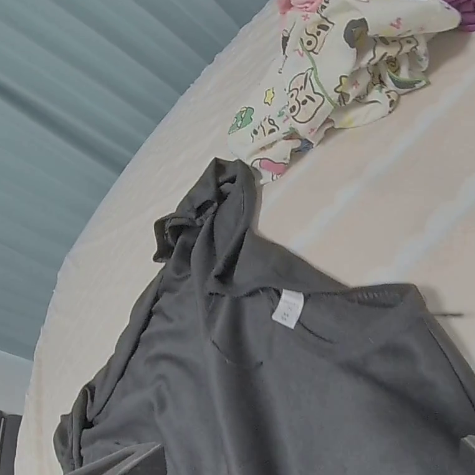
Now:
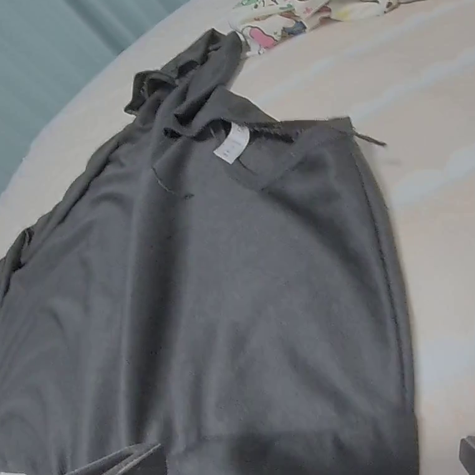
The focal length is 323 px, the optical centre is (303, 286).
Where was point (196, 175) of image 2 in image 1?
[258, 339]
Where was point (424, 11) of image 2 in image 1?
[431, 103]
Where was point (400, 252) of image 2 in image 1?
out of view
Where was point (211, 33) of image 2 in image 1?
[216, 163]
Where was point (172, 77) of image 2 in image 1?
[192, 218]
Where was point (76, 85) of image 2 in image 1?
[86, 208]
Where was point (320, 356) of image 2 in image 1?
out of view
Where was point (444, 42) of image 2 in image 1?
[467, 145]
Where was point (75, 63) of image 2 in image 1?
[81, 188]
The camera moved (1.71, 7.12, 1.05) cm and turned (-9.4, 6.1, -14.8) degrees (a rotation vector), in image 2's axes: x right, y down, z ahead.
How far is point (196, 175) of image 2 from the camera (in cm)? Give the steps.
Same point in image 1: (258, 339)
Lens distortion: too large to triangulate
Depth ≈ 22.7 cm
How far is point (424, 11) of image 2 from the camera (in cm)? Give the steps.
Same point in image 1: (431, 103)
Lens distortion: too large to triangulate
Depth ≈ 20.6 cm
